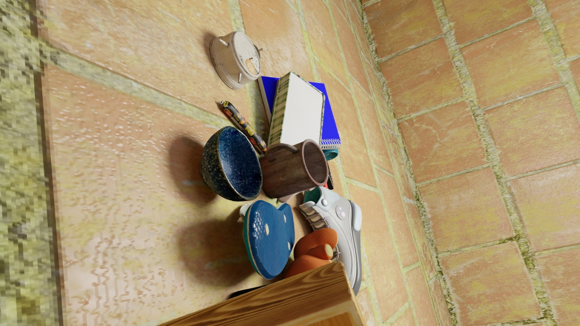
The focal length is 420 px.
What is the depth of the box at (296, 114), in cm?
88.9
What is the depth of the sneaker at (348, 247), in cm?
88.6
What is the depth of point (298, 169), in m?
0.722
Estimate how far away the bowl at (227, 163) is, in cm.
61.9
